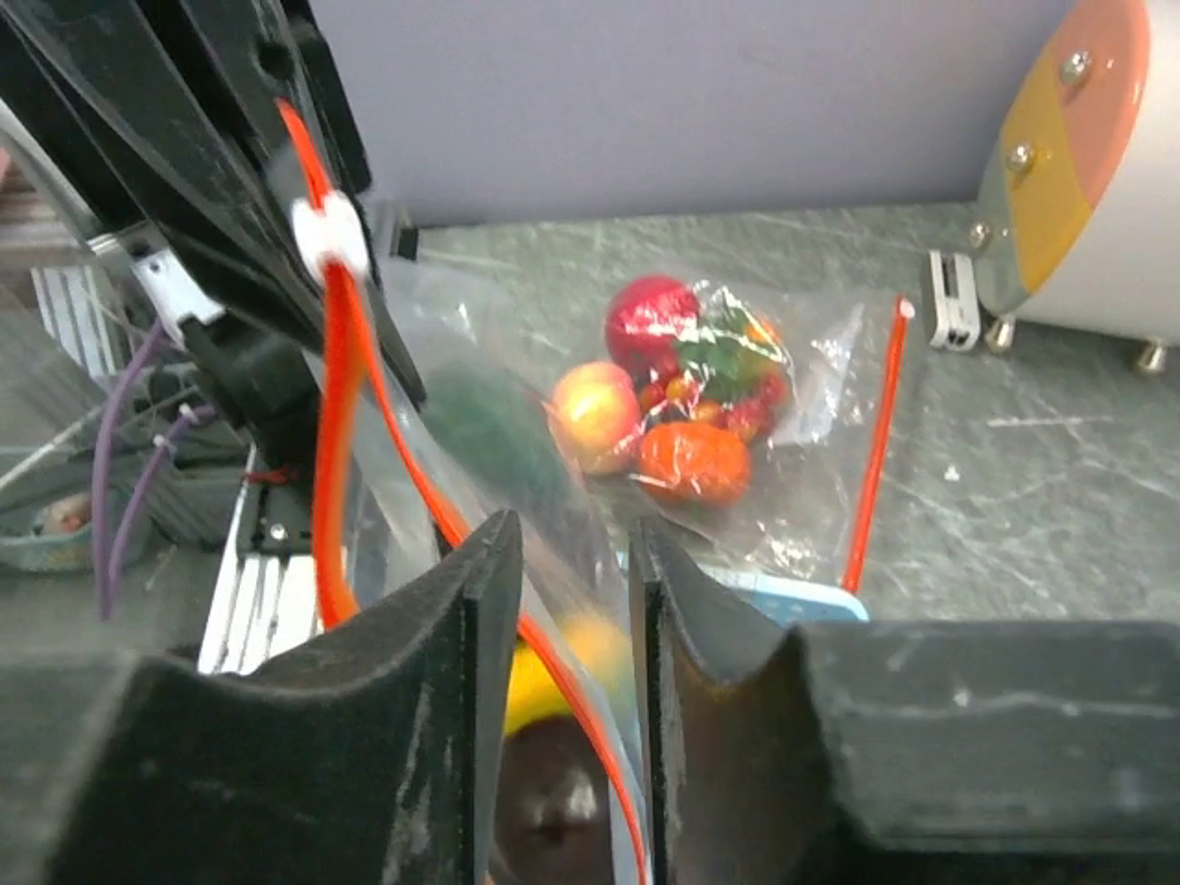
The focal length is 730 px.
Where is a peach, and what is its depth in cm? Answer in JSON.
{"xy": [596, 406], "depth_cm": 51.0}
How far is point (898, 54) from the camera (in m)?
0.65
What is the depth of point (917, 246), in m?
0.71
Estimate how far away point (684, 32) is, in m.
0.62
